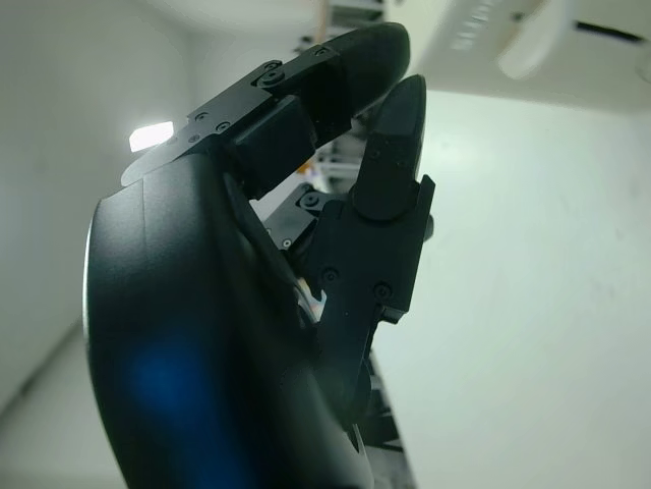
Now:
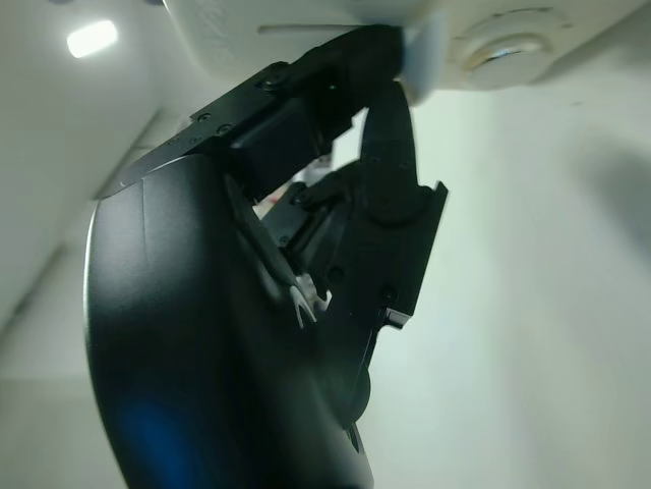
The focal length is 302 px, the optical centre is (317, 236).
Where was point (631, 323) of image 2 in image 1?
out of view
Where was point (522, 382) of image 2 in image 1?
out of view
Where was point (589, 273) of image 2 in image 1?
out of view
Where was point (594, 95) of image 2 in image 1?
out of view
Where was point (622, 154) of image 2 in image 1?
out of view
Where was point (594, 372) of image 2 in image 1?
out of view
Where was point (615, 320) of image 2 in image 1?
out of view
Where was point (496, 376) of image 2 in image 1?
out of view
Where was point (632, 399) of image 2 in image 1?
out of view
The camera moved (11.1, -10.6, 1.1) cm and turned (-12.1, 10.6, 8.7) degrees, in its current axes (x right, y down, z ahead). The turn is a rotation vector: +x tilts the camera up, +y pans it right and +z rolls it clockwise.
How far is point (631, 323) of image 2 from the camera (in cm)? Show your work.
Same point in image 1: out of view, so can't triangulate
Estimated depth ≈ 8.0 cm
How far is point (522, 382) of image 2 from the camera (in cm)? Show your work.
Same point in image 1: out of view, so can't triangulate
Estimated depth ≈ 11.8 cm
